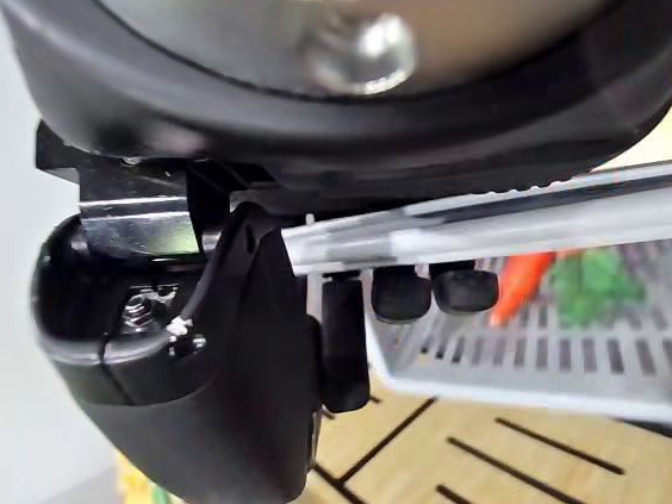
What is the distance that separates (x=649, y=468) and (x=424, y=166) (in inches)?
22.66

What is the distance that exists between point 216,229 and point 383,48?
0.039 metres

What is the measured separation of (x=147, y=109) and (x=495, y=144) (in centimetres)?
4.7

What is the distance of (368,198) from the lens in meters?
0.086

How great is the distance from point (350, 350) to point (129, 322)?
69 mm

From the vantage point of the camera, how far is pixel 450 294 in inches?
4.72

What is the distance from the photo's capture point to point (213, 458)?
0.063 metres

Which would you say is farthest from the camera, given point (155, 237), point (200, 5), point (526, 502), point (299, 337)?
point (526, 502)

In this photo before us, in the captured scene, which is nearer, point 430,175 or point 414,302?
point 430,175

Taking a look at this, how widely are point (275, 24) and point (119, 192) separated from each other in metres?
0.036

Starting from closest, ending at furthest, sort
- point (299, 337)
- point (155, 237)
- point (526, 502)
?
point (155, 237)
point (299, 337)
point (526, 502)

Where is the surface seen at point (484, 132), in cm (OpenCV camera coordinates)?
(2.0, -1.6, 5.1)

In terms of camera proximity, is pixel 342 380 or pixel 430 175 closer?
pixel 430 175

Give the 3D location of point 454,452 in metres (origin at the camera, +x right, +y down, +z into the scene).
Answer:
(0.156, 0.264, 0.474)

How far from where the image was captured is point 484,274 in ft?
0.392

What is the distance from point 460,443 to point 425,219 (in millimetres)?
492

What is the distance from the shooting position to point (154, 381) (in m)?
0.049

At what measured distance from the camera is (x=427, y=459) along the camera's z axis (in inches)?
18.42

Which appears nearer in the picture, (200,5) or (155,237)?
(200,5)

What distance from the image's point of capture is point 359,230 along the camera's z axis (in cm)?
10.5

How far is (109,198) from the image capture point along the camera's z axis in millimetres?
57

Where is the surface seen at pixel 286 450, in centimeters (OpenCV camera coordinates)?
(-1.0, 4.2, 7.4)

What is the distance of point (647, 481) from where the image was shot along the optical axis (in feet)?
1.342
